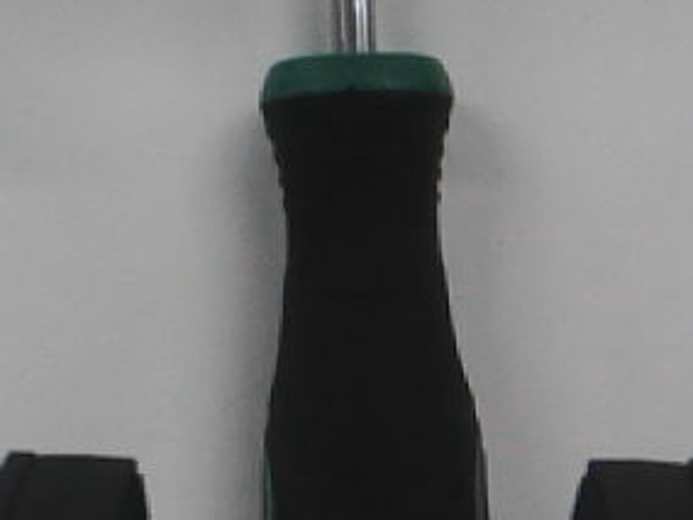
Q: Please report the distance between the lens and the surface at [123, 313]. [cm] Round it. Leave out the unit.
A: 17
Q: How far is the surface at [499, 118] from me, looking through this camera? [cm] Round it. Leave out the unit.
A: 17
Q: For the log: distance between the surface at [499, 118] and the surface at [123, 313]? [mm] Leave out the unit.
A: 60
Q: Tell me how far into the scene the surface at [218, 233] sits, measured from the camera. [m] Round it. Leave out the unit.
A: 0.17
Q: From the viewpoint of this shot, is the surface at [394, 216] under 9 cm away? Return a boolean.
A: false
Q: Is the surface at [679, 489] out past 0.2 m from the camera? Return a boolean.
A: false
